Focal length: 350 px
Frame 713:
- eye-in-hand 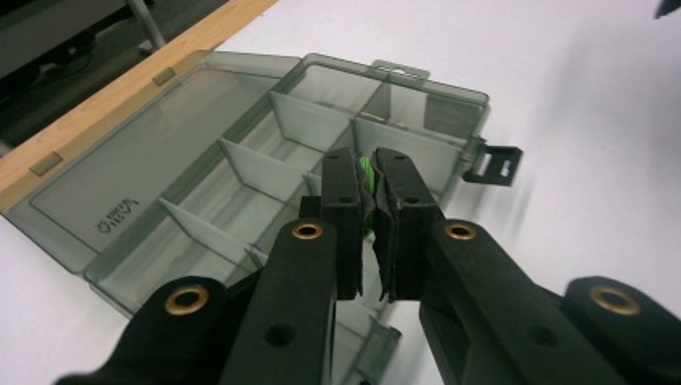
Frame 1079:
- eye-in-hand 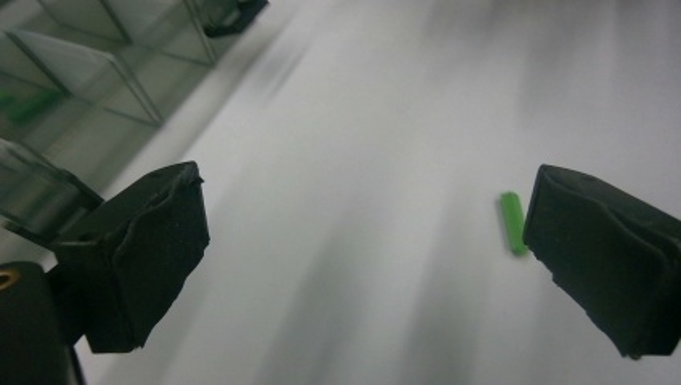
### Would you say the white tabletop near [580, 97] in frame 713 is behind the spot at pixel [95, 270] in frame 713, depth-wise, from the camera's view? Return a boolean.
True

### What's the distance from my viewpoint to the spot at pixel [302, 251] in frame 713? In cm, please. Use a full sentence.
Looking through the camera, the spot at pixel [302, 251] in frame 713 is about 6.8 cm away.

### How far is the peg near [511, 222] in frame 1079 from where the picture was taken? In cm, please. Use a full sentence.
The peg near [511, 222] in frame 1079 sits 13.4 cm from the camera.

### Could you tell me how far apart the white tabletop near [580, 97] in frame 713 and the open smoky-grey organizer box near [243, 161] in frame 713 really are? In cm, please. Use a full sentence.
In the real scene, the white tabletop near [580, 97] in frame 713 and the open smoky-grey organizer box near [243, 161] in frame 713 are separated by 24.9 cm, point to point.

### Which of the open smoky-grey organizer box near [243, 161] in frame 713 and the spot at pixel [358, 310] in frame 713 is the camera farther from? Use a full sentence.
Of the open smoky-grey organizer box near [243, 161] in frame 713 and the spot at pixel [358, 310] in frame 713, the more remote from the camera is the open smoky-grey organizer box near [243, 161] in frame 713.

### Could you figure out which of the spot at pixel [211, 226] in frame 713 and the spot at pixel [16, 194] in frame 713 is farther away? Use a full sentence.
Looking at the spot at pixel [211, 226] in frame 713 and the spot at pixel [16, 194] in frame 713, the one further back is the spot at pixel [16, 194] in frame 713.

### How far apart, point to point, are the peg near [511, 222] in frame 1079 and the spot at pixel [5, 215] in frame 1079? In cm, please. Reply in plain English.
Straight-line distance, the peg near [511, 222] in frame 1079 to the spot at pixel [5, 215] in frame 1079: 18.1 cm.

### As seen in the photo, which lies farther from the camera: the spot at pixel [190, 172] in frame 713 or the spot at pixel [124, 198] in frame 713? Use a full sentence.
Measured from the camera, the farther of the spot at pixel [190, 172] in frame 713 and the spot at pixel [124, 198] in frame 713 is the spot at pixel [124, 198] in frame 713.

